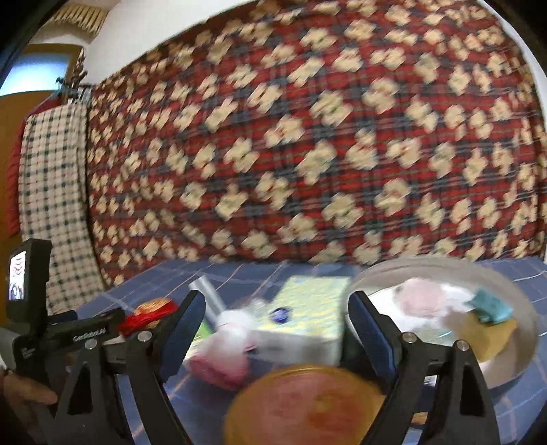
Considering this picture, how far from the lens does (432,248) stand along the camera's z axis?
38.0cm

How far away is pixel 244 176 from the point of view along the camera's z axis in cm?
43.2

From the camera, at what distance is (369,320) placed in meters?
0.084

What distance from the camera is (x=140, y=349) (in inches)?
2.37

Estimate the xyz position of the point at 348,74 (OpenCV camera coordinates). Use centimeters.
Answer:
(14.6, -32.2, 31.1)

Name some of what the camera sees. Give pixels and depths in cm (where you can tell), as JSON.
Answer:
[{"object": "orange round tin", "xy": [304, 403], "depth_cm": 11.0}, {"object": "metal bowl", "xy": [526, 315]}, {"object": "pink puff", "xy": [421, 297], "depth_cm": 23.4}, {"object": "teal cloth", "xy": [493, 308]}, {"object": "yellow sponge", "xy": [485, 334]}]

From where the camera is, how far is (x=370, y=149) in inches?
13.81

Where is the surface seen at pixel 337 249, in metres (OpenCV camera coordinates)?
(0.132, 0.029, 0.439)

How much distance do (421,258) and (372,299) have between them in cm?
11.0

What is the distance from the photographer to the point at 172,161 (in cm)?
47.7

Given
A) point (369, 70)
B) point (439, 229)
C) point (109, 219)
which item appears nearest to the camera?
point (369, 70)

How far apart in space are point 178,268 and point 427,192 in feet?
2.047

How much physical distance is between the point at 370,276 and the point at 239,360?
21.2 cm

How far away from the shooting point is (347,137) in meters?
0.354

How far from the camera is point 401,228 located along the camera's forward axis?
0.387 meters

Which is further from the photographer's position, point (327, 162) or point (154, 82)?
point (154, 82)

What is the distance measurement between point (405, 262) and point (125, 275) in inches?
37.16

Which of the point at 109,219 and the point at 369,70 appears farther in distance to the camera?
the point at 109,219
